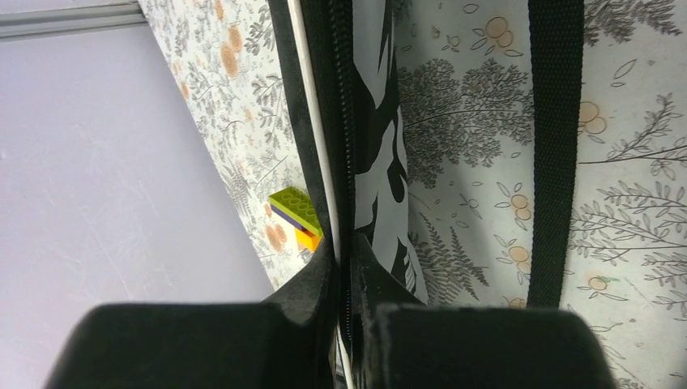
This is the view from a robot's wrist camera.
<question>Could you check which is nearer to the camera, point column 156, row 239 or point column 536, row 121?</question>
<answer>Point column 536, row 121</answer>
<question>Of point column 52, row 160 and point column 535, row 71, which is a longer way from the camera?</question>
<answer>Point column 52, row 160</answer>
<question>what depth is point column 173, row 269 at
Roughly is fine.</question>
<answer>26 inches</answer>
